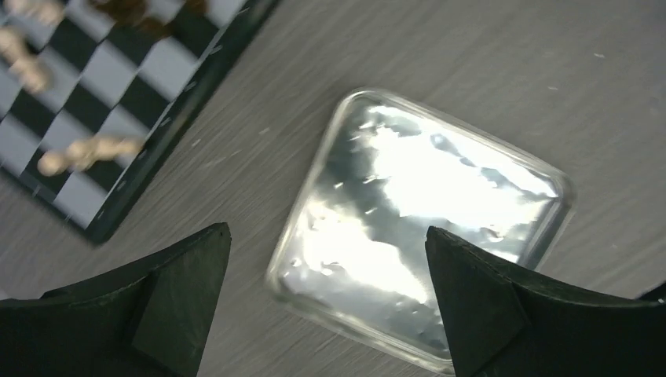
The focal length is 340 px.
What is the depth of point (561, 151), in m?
0.246
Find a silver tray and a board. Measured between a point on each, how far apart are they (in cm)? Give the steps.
Silver tray: at (412, 172), depth ≈ 25.6 cm
Board: at (135, 84), depth ≈ 24.4 cm
Gap in the image plane ≈ 21.3 cm
Depth gap = 25.6 - 24.4 = 1.2 cm
Total distance = sqrt(gap in the image plane^2 + depth gap^2) = sqrt(21.3^2 + 1.2^2) = 21.3 cm
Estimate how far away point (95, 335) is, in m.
0.065
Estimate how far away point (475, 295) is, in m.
0.098
